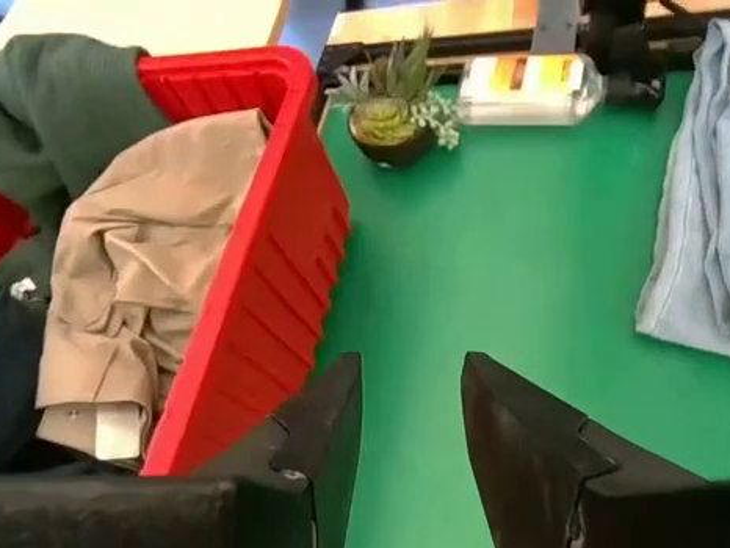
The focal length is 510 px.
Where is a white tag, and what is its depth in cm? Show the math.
Position in the image: (119, 415)
Edges: (119, 403), (119, 459)
Apparent size = 459 - 403 = 56 px
Physical size ≈ 4.6 cm
Depth = focal length * physical size / apparent size = 510 * 4.6 / 56 = 41.9 cm
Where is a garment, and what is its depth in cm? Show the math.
Position in the image: (148, 224)
Edges: (63, 444), (188, 121)
Apparent size = sqrt((188 - 63)^2 + (444 - 121)^2) = 346 px
Physical size ≈ 31.5 cm
Depth = focal length * physical size / apparent size = 510 * 31.5 / 346 = 46.4 cm
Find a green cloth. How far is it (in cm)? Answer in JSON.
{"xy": [46, 108], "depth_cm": 49.7}
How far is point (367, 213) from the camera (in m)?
0.607
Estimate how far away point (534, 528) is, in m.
0.083
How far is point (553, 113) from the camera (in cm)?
56.9
